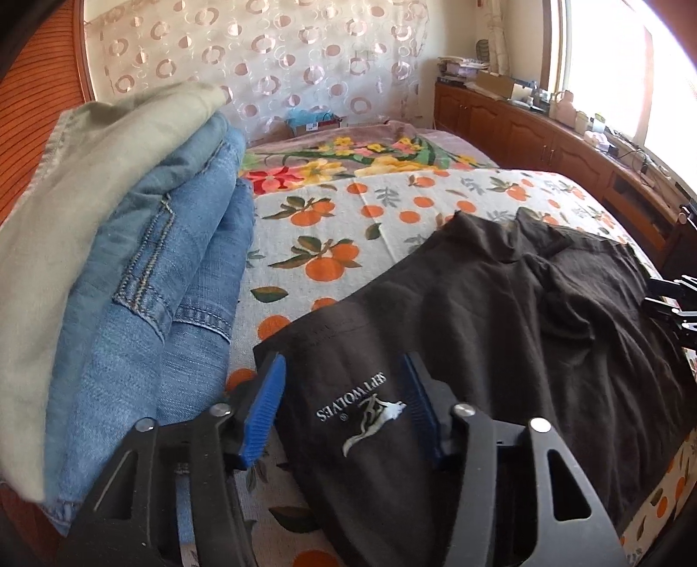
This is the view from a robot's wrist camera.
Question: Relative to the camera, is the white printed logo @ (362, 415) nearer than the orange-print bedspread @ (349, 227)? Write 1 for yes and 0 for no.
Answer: 1

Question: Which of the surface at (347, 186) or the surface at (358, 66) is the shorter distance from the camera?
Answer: surface at (347, 186)

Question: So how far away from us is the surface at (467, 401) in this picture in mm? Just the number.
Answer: 111

